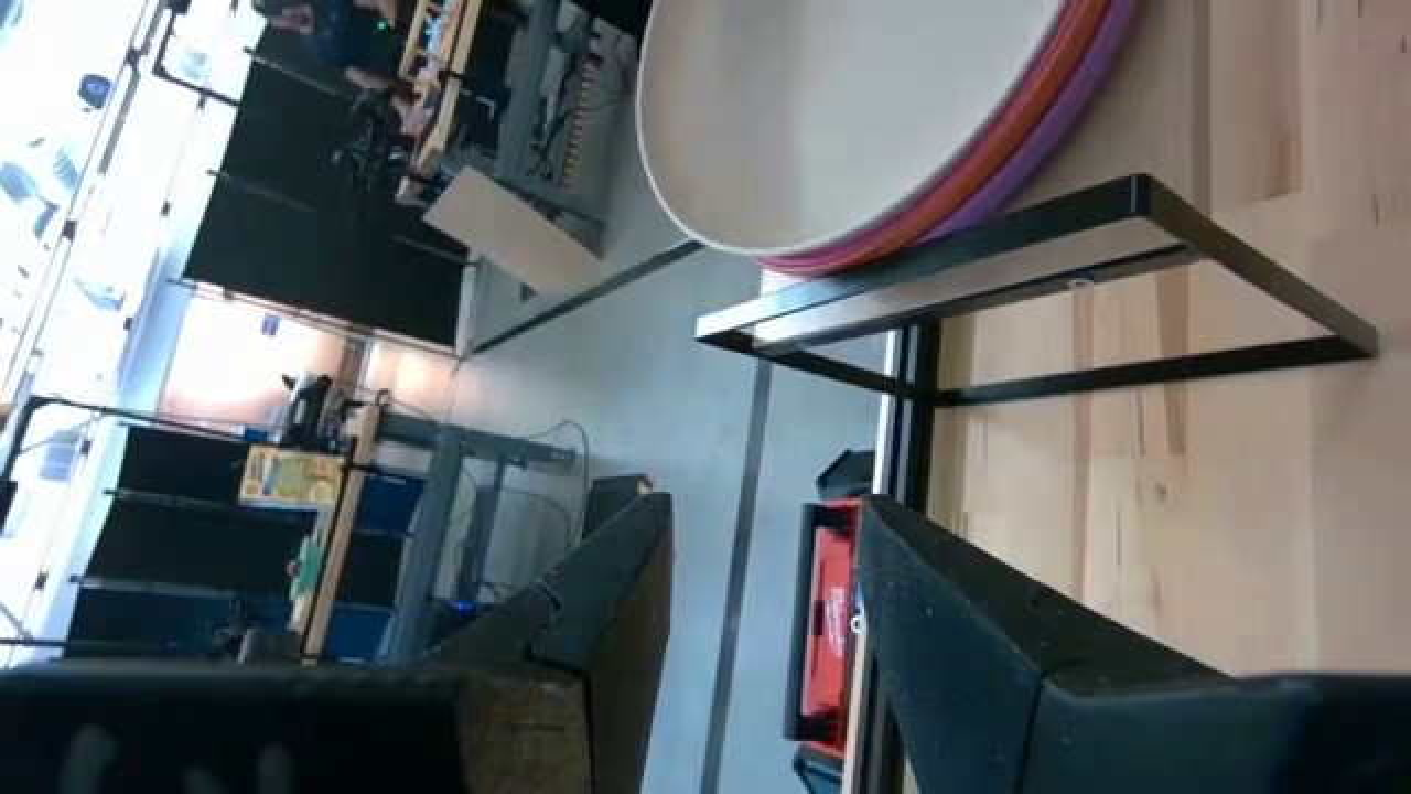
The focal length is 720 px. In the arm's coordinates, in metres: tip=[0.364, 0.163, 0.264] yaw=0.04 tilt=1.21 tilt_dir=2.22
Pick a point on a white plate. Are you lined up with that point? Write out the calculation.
White plate: at (816, 100)
Going straight down, the gripper lands: right of the image
Offset right in the image: about -0.062 m
Offset up in the image: about 0.233 m
Image right, in the arm's axes = (cos(yaw), sin(yaw)) = (cos(0.04), sin(0.04)) = (0.999, 0.040)
Image up, in the arm's axes = (-sin(yaw), cos(yaw)) = (-0.040, 0.999)
Move = offset right * image right + offset up * image up = -0.062 * (0.999, 0.040) + 0.233 * (-0.040, 0.999) = (-0.071, 0.230) m
Target = tip + move = (0.364, 0.163) + (-0.071, 0.230) = (0.293, 0.393) m
Distance to move = sqrt((-0.071)^2 + 0.230^2) = 0.241 m
Lined up (within 0.02 m)? 0.241 >= 0.02, so no
